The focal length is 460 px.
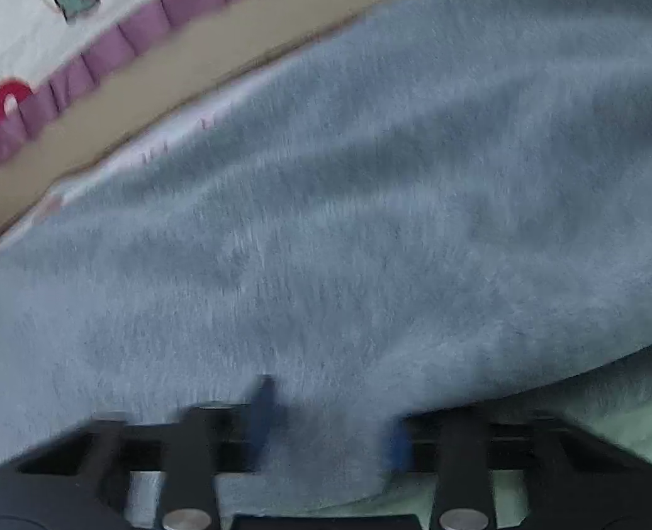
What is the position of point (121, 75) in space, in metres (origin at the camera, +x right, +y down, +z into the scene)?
(-0.236, -0.221, 0.480)

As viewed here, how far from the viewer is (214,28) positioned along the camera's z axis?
0.457 metres

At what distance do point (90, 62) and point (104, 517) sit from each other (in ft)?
1.782

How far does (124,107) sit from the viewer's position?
51.0cm

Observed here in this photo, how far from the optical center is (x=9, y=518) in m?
0.047

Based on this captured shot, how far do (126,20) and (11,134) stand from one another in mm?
228

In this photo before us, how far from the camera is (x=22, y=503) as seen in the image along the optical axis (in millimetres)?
51

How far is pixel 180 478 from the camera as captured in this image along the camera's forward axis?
2.61 inches

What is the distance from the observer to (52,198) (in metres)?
0.552

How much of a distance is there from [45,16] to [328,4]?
320mm

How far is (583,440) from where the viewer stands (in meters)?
0.075

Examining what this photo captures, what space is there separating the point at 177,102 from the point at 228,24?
11.4cm

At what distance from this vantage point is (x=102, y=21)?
42.8 cm

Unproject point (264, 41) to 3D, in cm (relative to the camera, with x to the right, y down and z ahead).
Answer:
(-6.8, -24.6, 47.6)

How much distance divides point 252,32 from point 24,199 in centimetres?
40.3

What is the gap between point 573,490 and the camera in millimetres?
59

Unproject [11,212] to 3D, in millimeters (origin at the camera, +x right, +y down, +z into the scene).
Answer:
(-469, -81, 588)
